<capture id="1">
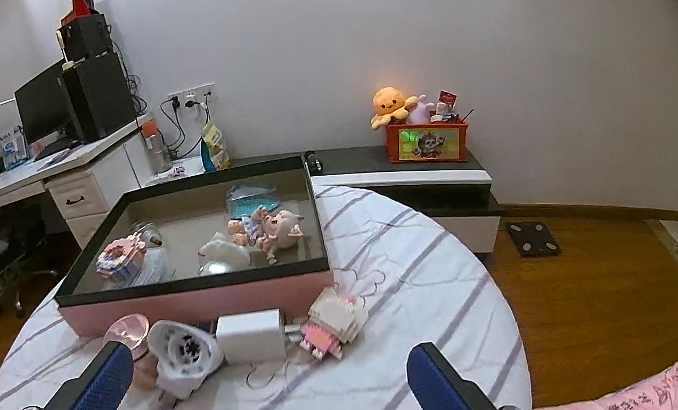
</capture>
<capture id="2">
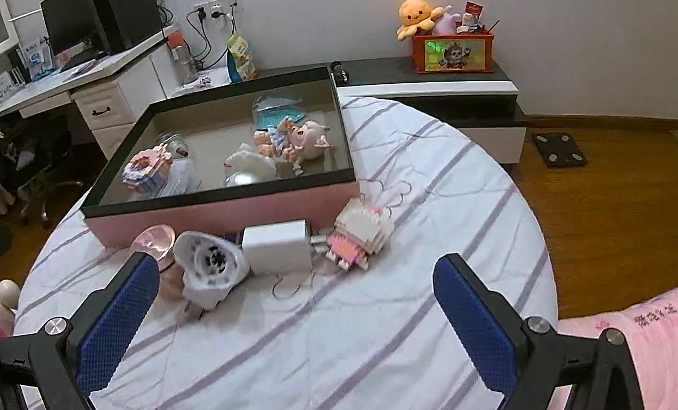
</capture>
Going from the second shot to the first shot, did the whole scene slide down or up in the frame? down
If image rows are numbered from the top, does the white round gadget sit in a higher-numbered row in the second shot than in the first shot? no
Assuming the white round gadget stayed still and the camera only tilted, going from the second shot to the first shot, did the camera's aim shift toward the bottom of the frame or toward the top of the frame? toward the top of the frame
